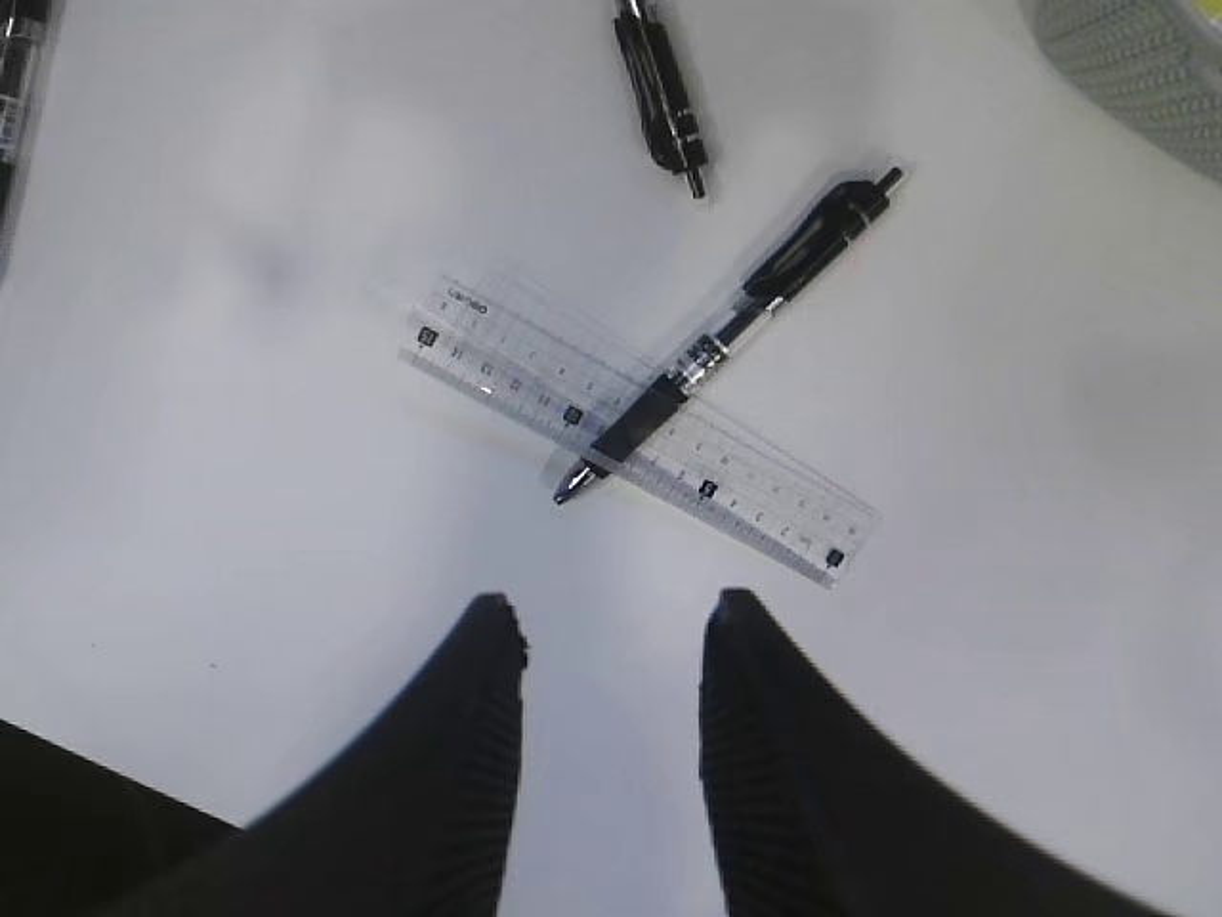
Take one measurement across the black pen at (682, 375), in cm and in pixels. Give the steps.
Actual span ≈ 13.9 cm
Endpoints: (557, 501), (878, 180)
Span in the image = √((878 − 557)² + (501 − 180)²) = 454 px
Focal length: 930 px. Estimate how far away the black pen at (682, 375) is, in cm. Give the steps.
Distance from the camera = focal length × actual span / span in the image = 930 × 13.9 / 454 = 28.5 cm
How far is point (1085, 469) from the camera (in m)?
0.304
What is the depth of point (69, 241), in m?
0.294
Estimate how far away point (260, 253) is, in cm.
29.4
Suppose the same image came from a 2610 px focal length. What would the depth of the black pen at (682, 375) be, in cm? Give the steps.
Distance from the camera = focal length × actual span / span in the image = 2610 × 13.9 / 454 = 79.9 cm
